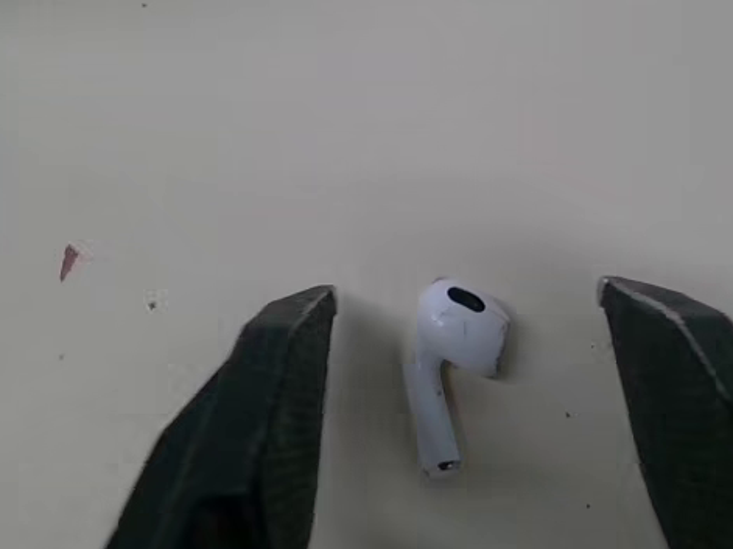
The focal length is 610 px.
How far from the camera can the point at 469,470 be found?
98 mm

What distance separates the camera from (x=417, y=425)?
0.10 m

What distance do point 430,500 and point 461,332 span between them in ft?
0.09

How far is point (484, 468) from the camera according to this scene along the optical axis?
97 millimetres

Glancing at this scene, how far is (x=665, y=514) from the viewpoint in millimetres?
75

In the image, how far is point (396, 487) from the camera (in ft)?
0.32

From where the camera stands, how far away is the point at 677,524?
7.2 cm

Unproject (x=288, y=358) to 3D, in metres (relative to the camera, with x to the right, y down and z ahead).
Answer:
(-0.009, 0.010, 0.076)

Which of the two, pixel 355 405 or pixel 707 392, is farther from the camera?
pixel 355 405

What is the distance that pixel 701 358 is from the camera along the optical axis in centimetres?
6.7

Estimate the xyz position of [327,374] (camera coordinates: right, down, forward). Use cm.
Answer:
(-0.6, 1.7, 10.4)

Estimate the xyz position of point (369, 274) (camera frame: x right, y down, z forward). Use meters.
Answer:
(0.001, 0.000, 0.112)

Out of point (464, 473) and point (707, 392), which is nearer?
point (707, 392)

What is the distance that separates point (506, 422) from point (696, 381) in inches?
1.46

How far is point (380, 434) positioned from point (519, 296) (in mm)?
34

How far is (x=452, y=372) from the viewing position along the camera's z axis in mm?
104

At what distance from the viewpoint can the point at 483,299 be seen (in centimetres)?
10.4

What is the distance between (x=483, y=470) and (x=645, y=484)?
0.081ft

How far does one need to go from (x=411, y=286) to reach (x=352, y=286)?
11mm
